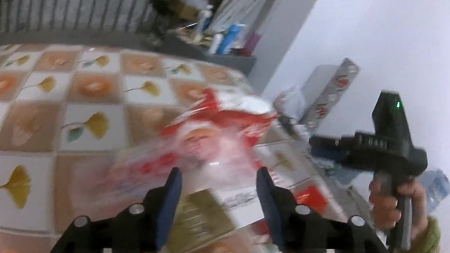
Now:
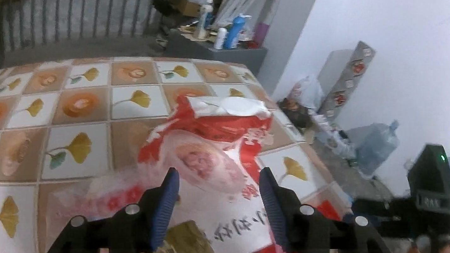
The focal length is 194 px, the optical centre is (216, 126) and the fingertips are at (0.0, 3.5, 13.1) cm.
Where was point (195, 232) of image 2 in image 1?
[209, 200]
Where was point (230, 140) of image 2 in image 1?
[236, 129]
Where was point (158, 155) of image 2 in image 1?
[176, 137]
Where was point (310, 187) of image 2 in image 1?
[297, 177]
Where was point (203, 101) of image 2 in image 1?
[225, 97]
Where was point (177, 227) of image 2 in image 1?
[195, 194]
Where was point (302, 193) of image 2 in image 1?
[291, 181]
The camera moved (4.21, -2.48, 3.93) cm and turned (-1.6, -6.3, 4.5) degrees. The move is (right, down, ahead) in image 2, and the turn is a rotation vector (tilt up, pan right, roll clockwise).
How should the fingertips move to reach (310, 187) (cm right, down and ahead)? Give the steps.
Same point in image 1: (297, 177)
Lens distortion: too large to triangulate
Depth by eye ≈ 26.6 cm
Right of the camera ≈ 14.7 cm
Down from the camera ≈ 9.5 cm
Offset = (right, down, depth) - fingertips = (14.7, 9.5, 26.6) - (0.0, 3.5, 13.1) = (14.7, 6.0, 13.5) cm
If I closed now, would that point be between the fingertips? no
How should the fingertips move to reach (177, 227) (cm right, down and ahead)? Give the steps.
Same point in image 1: (195, 194)
Lens distortion: too large to triangulate
Depth by eye ≈ 14.9 cm
Right of the camera ≈ -3.3 cm
Down from the camera ≈ 8.7 cm
Offset = (right, down, depth) - fingertips = (-3.3, 8.7, 14.9) - (0.0, 3.5, 13.1) = (-3.3, 5.2, 1.8) cm
If I closed now, would that point be between the fingertips? no
